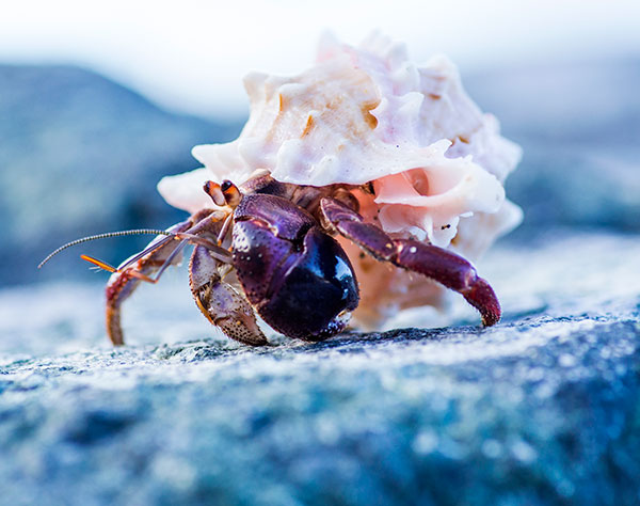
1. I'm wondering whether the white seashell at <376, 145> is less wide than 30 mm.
no
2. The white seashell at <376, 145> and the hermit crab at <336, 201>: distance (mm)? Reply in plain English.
13 mm or so.
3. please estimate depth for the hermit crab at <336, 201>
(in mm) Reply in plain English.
155 mm, roughly.
